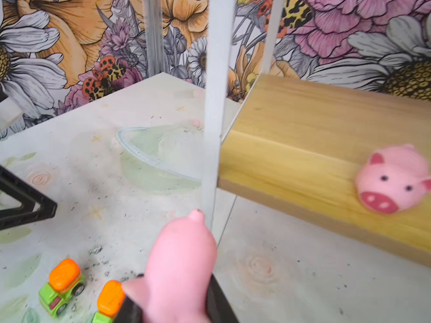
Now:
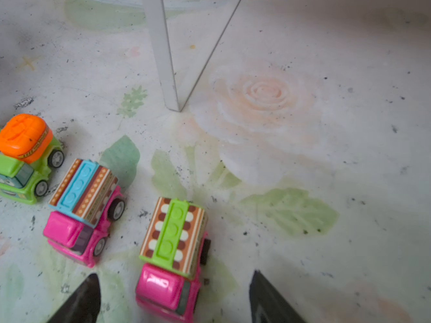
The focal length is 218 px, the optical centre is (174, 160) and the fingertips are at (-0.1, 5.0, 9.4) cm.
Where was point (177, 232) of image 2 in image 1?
out of view
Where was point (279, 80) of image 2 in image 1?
[269, 257]
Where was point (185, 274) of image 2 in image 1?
out of view
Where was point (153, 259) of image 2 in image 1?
out of view
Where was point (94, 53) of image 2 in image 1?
[144, 211]
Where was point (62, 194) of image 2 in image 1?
out of view
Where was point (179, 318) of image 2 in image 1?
out of view
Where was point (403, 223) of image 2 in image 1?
out of view
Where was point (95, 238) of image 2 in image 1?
out of view
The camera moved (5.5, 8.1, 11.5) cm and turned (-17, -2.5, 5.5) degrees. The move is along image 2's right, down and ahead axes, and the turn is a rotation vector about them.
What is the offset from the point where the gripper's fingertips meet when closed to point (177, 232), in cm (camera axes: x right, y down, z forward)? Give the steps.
Match in image 1: out of view, so can't triangulate
Estimated depth ≈ 9.8 cm
Right of the camera ≈ 0.1 cm
Down from the camera ≈ 3.0 cm
Offset = (right, down, depth) − fingertips = (0.1, 3.0, 9.8) − (-0.1, 5.0, 9.4) = (0.2, -2.0, 0.4) cm
Between the fingers? maybe
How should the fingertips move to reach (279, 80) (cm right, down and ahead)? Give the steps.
Match in image 1: (269, 257)
Lens distortion: small, but non-square pixels can throw off triangulation
Estimated depth ≈ 18.2 cm
Right of the camera ≈ 8.8 cm
Down from the camera ≈ -6.3 cm
Offset = (right, down, depth) − fingertips = (8.8, -6.3, 18.2) − (-0.1, 5.0, 9.4) = (8.9, -11.3, 8.8) cm
Between the fingers? no
